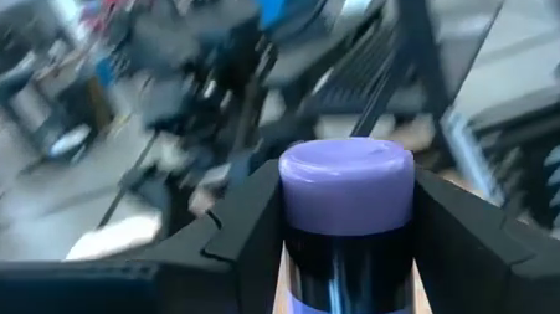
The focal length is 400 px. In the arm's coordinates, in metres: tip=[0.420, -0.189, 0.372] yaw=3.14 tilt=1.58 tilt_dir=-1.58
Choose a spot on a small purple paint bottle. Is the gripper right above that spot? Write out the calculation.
Small purple paint bottle: at (347, 224)
Where the gripper would land: (344, 179)
Gap right in the picture ≈ -0.001 m
Gap up in the picture ≈ -0.024 m
Picture right, in the arm's axes = (cos(yaw), sin(yaw)) = (cos(3.14), sin(3.14)) = (-1.000, 0.002)
Picture up, in the arm's axes = (-sin(yaw), cos(yaw)) = (-0.002, -1.000)
Move = gap right · picture right + gap up · picture up = -0.001 · (-1.000, 0.002) + (-0.024) · (-0.002, -1.000) = (0.001, 0.024) m
Goal = tip + move = (0.420, -0.189) + (0.001, 0.024) = (0.421, -0.165) m
Length of the move = √(0.001² + 0.024²) = 0.024 m
Lined up (within 0.02 m)? 0.024 ≥ 0.02, so no
